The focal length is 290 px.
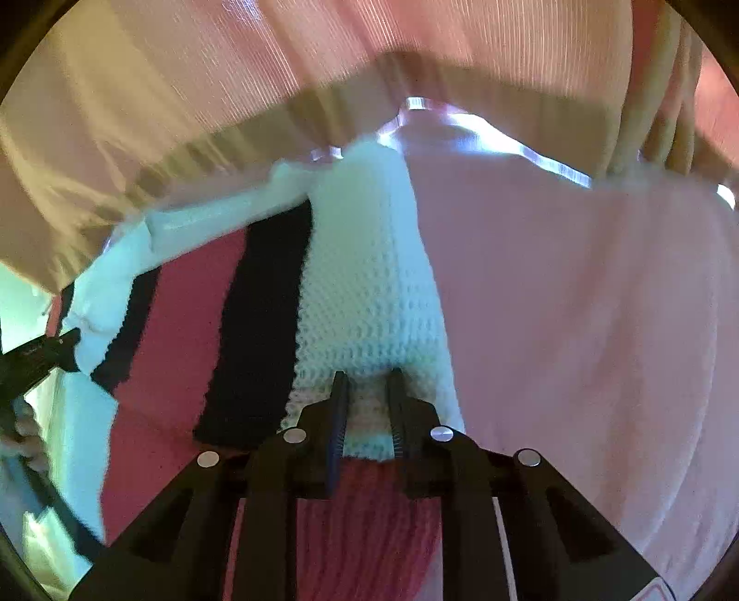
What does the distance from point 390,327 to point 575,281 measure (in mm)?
112

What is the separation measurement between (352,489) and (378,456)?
17 millimetres

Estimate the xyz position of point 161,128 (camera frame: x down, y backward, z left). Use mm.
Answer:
(-186, -184, 214)

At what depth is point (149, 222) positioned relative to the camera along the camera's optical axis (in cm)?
28.0

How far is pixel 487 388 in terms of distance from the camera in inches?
4.62

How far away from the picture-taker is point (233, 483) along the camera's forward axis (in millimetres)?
62

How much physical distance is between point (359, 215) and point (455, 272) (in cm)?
6.1

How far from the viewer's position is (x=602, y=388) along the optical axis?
9.9 centimetres

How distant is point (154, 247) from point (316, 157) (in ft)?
0.72

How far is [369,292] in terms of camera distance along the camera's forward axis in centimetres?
11.9

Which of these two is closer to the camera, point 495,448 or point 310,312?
point 495,448

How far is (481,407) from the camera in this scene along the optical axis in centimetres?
11.4

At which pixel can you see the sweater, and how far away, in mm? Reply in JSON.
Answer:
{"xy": [365, 278], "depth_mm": 123}

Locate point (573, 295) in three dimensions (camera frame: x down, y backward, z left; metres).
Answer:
(-0.008, -0.126, -0.112)

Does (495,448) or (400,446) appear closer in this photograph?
(400,446)

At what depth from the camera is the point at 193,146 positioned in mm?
215

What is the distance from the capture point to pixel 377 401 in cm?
11.0

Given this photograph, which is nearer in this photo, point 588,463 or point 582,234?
point 588,463
